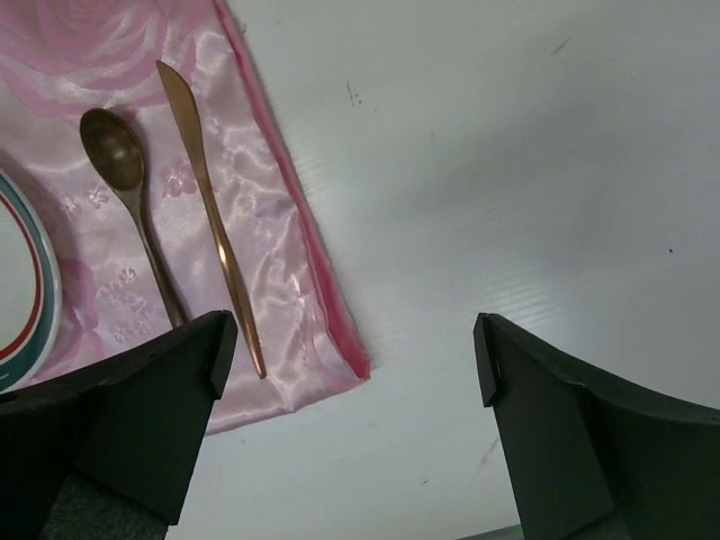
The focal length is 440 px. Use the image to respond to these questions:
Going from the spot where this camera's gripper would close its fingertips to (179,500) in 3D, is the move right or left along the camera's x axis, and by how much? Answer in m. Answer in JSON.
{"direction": "left", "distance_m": 0.044}

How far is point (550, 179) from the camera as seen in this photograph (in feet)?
0.883

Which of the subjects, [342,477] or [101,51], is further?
[342,477]

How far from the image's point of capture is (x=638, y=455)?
63mm

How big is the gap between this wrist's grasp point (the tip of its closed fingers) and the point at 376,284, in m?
0.144

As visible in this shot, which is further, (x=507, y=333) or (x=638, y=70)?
(x=638, y=70)

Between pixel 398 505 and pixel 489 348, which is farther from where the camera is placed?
pixel 398 505

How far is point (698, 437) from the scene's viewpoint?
5.1 centimetres

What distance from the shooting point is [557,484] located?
9.0 centimetres

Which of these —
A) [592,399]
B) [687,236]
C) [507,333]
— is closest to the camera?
[592,399]

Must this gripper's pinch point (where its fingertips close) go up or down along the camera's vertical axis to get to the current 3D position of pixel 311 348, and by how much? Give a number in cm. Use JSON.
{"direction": "down", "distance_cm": 3.4}

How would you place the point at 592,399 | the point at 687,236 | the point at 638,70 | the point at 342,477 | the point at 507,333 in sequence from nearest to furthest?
the point at 592,399 → the point at 507,333 → the point at 638,70 → the point at 687,236 → the point at 342,477

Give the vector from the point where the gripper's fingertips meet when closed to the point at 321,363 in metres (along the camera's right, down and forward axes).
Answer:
(-0.026, 0.044, 0.140)

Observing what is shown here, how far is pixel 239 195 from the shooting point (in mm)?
276

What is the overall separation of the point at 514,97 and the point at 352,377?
199 millimetres

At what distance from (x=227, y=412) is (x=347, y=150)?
20.2cm

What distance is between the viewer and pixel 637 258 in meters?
0.279

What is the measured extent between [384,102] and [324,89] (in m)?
0.036

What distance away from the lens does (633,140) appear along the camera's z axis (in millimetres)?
261

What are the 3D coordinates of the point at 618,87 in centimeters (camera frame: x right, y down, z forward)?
(14.4, -10.4, 25.4)

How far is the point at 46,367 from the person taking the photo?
31.7 centimetres

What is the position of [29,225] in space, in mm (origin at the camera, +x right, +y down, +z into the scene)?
(-212, -26, 272)

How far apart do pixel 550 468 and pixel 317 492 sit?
0.951 ft

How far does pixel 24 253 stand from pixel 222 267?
13.4 centimetres

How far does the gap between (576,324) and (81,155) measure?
33.7 cm

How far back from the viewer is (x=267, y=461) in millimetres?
334

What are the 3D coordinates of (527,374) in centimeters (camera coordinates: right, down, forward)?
(3.8, 2.6, 10.8)
